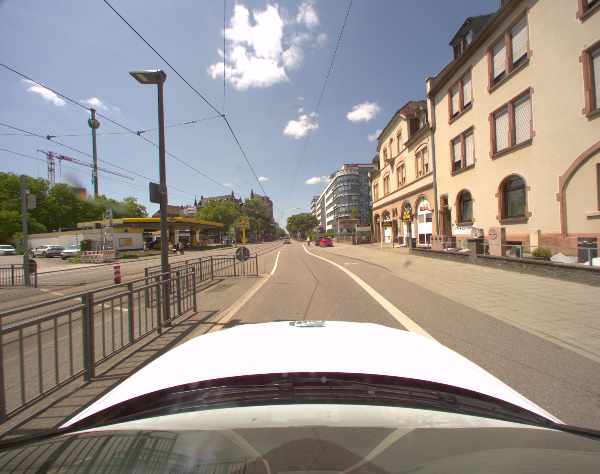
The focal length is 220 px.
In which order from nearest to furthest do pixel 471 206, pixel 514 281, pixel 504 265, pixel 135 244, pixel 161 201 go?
pixel 161 201, pixel 514 281, pixel 504 265, pixel 471 206, pixel 135 244

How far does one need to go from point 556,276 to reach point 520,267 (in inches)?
40.5

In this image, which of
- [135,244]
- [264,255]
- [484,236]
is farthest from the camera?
[135,244]

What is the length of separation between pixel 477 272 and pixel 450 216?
9940 mm

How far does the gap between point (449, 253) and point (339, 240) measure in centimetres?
3246

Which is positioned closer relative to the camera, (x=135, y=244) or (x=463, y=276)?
(x=463, y=276)

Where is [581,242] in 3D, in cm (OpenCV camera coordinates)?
(842, 21, 682)

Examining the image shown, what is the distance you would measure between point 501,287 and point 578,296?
1.26 meters

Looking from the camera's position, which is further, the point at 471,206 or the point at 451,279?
the point at 471,206

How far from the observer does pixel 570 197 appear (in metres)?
8.25

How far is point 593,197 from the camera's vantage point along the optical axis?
24.9ft

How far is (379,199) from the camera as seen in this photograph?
28.9 meters

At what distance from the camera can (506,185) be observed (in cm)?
1101

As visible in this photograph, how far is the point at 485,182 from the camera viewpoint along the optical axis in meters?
12.0

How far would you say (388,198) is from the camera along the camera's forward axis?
2587 cm

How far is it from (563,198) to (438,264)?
16.0 feet

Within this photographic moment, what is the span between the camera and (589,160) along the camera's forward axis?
7.66 meters

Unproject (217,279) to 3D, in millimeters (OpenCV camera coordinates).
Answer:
(-3357, 1661, 8710)

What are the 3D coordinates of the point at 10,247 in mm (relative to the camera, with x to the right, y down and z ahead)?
(-48501, 1924, 37094)

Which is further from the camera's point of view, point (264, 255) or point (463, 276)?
point (264, 255)

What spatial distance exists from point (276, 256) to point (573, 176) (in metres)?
16.2

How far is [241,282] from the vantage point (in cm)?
756

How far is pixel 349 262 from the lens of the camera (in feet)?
42.4
